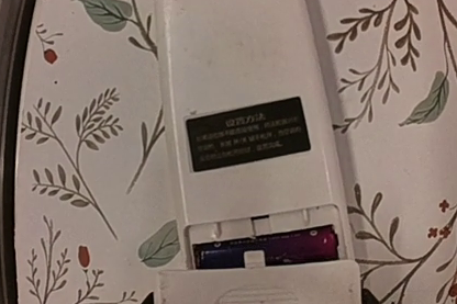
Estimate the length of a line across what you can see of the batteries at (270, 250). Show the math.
Physical size: about 4.5 cm
Edge pixels: (194, 260), (337, 242)
Size in the image = sqrt((337 - 194)^2 + (260 - 242)^2) = 144 px
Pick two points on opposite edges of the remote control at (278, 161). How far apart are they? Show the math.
Physical size: about 5.1 cm
Edge pixels: (173, 163), (338, 160)
Size in the image = sqrt((338 - 173)^2 + (163 - 160)^2) = 165 px
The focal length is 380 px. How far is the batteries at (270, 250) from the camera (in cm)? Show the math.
Distance = focal length * physical size / size in the image = 380 * 4.5 / 144 = 11.9 cm
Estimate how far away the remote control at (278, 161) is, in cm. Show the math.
Distance = focal length * physical size / size in the image = 380 * 5.1 / 165 = 11.7 cm
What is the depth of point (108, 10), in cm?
15.0
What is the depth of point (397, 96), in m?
0.130
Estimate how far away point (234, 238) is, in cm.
11.0
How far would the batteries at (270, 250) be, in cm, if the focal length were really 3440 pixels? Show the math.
Distance = focal length * physical size / size in the image = 3440 * 4.5 / 144 = 107.5 cm
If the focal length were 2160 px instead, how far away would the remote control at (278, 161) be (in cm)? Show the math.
Distance = focal length * physical size / size in the image = 2160 * 5.1 / 165 = 66.8 cm
